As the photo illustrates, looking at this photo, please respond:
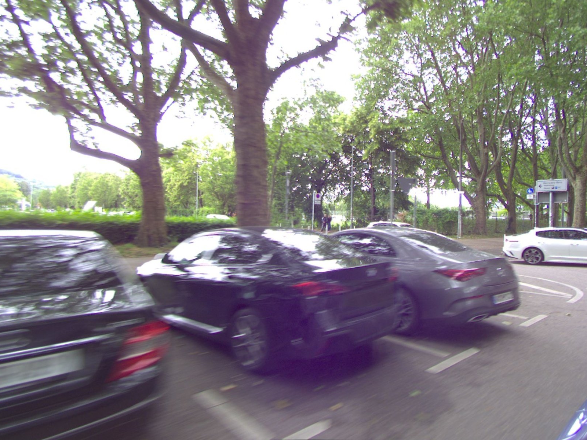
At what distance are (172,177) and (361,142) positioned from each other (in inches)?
1565

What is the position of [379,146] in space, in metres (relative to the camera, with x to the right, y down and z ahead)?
(7.44, -6.13, 31.15)

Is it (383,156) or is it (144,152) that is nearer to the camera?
(144,152)

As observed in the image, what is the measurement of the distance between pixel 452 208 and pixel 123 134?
25.2 m

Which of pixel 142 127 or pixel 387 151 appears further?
pixel 387 151

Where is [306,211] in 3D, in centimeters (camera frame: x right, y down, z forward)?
(138, -85, 3923)

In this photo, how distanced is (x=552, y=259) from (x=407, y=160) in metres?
16.6

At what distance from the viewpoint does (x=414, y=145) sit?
3871 cm

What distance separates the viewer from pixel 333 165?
35.4 meters

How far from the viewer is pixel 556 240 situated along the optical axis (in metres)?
13.1

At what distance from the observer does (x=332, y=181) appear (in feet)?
125

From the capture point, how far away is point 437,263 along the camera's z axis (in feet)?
15.1

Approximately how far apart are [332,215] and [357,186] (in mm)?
3991

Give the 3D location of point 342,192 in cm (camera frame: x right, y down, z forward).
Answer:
(485, -262, 3608)

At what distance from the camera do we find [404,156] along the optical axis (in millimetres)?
30184

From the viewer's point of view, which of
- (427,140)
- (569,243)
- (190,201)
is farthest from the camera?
(190,201)

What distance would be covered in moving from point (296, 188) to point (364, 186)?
303 inches

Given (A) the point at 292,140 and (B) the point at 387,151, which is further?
(B) the point at 387,151

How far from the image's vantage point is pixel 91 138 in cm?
1972

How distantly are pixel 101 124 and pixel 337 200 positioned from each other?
88.9ft

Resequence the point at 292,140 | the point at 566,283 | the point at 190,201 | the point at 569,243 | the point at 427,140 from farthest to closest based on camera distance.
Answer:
the point at 190,201
the point at 427,140
the point at 292,140
the point at 569,243
the point at 566,283

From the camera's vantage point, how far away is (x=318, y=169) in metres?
34.5

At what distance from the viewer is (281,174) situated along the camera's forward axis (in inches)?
1254
